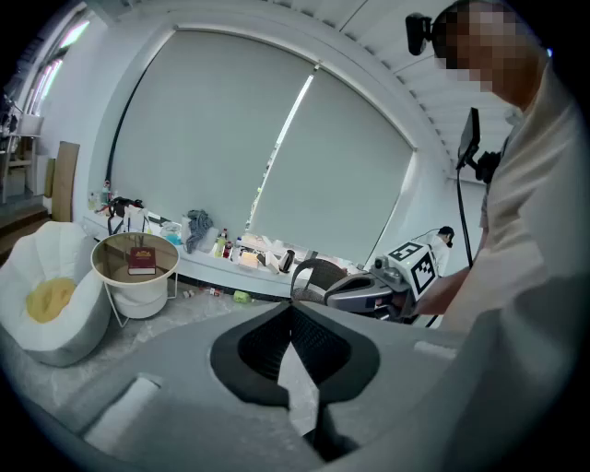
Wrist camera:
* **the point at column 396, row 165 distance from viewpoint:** 1.52 m
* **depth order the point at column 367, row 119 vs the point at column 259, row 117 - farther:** the point at column 367, row 119
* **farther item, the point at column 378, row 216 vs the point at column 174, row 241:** the point at column 378, row 216
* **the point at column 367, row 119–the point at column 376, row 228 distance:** 1.39 m
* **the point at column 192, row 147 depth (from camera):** 0.94 m
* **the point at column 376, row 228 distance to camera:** 1.77 m
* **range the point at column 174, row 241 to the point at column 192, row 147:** 0.86 m
